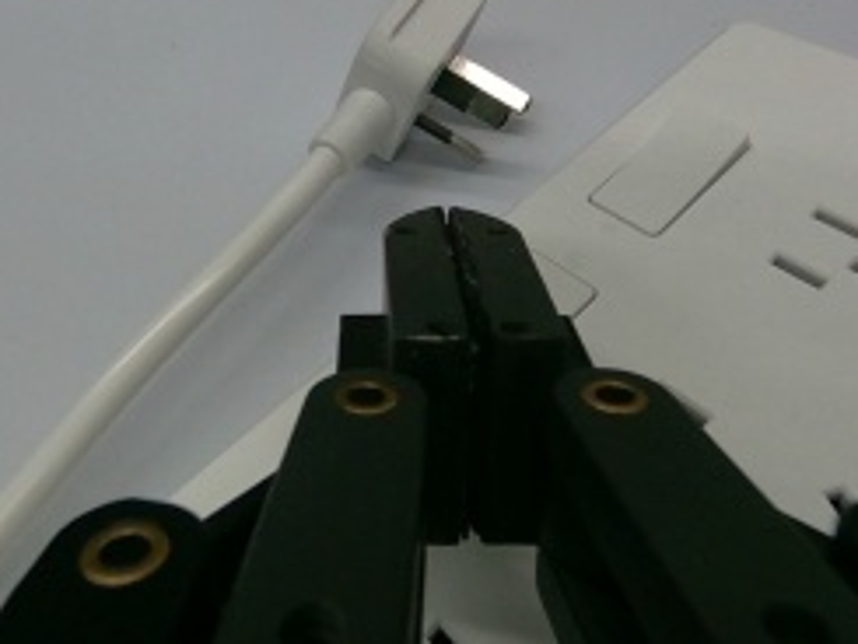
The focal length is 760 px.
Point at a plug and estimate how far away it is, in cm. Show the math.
Location: (411, 68)
Opposite edges: (372, 27), (481, 120)
Span in the image = √((481 − 372)² + (120 − 27)²) = 143 px
Real span ≈ 3.1 cm
Distance from the camera = focal length × real span ÷ span in the image = 760 × 3.1 ÷ 143 = 16.5 cm
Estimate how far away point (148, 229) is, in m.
0.177
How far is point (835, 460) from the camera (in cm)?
9.6
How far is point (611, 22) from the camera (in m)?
0.205
